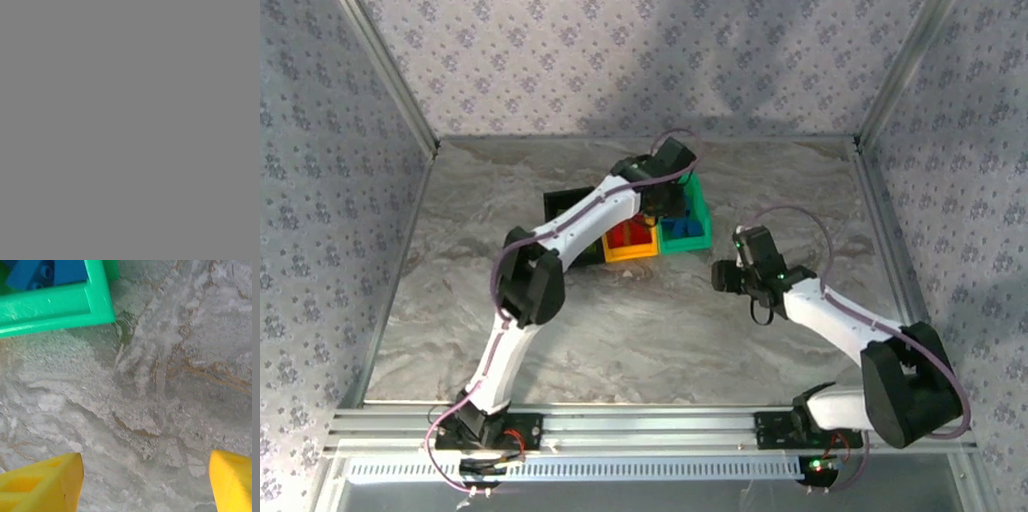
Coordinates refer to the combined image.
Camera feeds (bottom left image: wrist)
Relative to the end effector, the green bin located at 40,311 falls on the left.
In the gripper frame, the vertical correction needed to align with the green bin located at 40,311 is fifty-three millimetres up.
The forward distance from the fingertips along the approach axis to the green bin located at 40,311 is eighty-eight millimetres.
